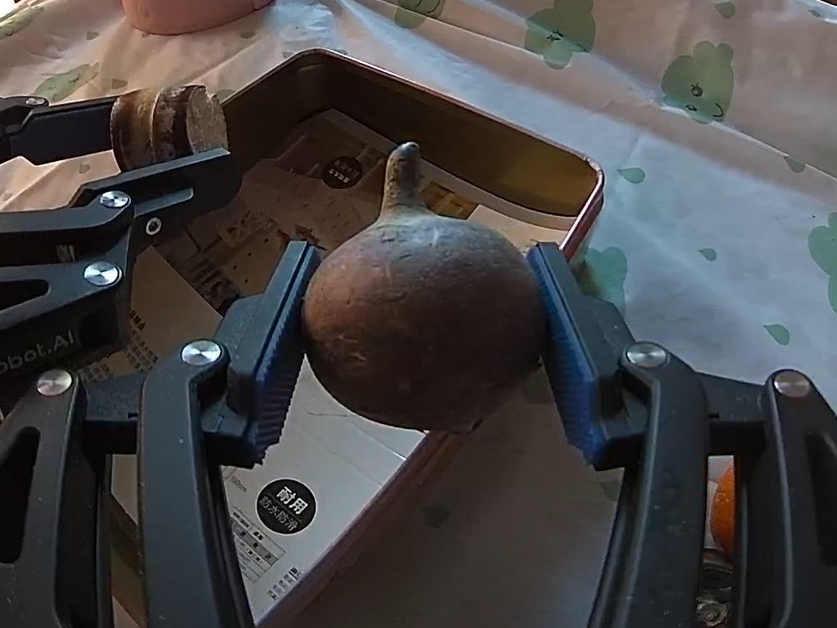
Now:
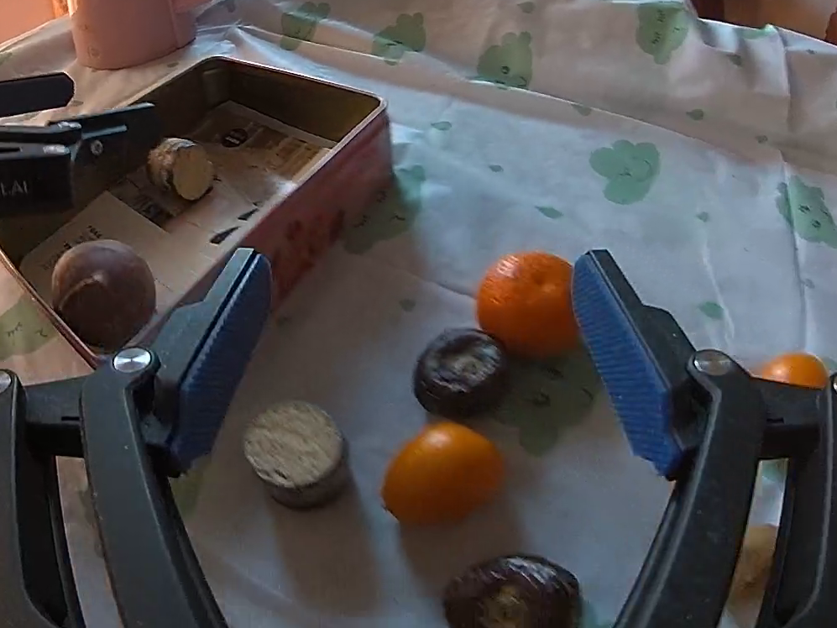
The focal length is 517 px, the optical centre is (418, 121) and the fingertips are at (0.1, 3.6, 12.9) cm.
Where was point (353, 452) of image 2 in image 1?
out of view
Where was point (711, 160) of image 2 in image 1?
out of view
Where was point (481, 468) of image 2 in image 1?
out of view
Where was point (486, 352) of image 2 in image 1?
[728, 591]
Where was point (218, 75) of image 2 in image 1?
[319, 72]
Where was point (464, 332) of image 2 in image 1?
[708, 558]
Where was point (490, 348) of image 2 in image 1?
[737, 581]
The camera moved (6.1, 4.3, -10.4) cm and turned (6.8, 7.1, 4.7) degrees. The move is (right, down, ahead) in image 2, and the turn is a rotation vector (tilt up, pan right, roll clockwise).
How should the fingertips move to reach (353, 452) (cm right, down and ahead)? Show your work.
In image 1: out of view, so can't triangulate
Depth by eye ≈ 15.9 cm
Right of the camera ≈ -2.4 cm
Down from the camera ≈ 12.1 cm
Offset = (right, down, depth) − fingertips = (-2.4, 12.1, 15.9) − (0.1, 3.6, 12.9) = (-2.5, 8.5, 3.0) cm
Between the fingers? no
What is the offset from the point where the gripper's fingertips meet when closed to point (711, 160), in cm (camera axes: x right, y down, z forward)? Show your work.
In image 1: out of view, so can't triangulate
Depth by eye ≈ 30.0 cm
Right of the camera ≈ 19.3 cm
Down from the camera ≈ 2.6 cm
Offset = (right, down, depth) − fingertips = (19.3, 2.6, 30.0) − (0.1, 3.6, 12.9) = (19.2, -1.0, 17.1) cm
Between the fingers? no
